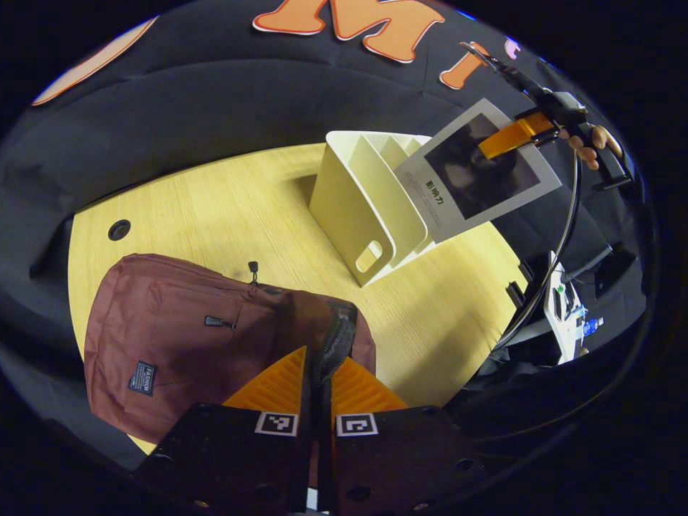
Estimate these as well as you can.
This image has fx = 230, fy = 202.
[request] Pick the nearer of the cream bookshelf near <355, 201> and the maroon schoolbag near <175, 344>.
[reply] The maroon schoolbag.
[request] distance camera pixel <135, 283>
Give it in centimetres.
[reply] 19.2 cm.
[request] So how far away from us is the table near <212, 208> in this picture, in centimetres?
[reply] 40.0 cm.
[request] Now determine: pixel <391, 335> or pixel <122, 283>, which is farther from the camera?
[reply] Pixel <391, 335>.
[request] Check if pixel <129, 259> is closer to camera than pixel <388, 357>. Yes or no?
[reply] Yes.
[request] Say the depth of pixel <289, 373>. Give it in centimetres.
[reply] 10.3 cm.
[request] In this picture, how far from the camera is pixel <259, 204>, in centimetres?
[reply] 44.1 cm.
